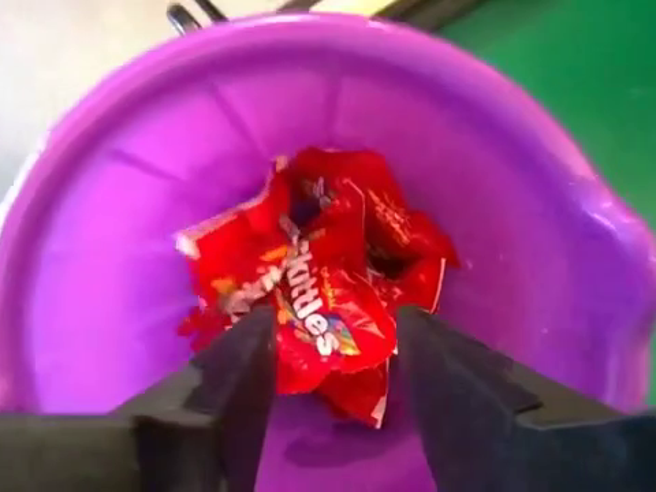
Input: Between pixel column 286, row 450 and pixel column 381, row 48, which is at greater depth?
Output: pixel column 286, row 450
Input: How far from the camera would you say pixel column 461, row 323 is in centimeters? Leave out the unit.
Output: 17.5
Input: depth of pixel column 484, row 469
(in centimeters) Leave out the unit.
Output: 6.8
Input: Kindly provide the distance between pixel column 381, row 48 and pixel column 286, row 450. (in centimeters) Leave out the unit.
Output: 14.8
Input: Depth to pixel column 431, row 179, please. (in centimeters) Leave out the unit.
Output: 15.3
